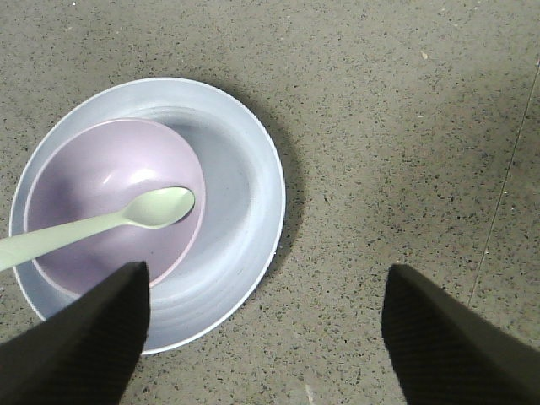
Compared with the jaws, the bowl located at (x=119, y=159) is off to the left.
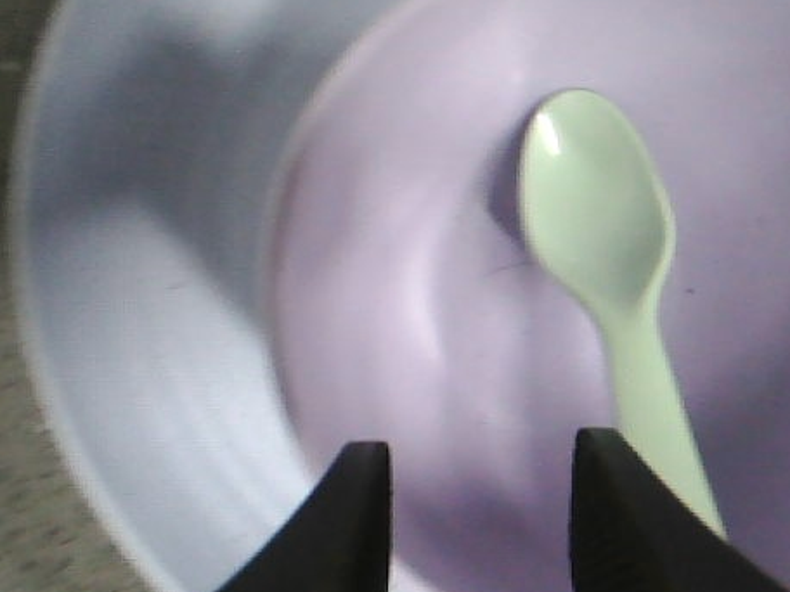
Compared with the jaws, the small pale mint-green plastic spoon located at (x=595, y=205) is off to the right.
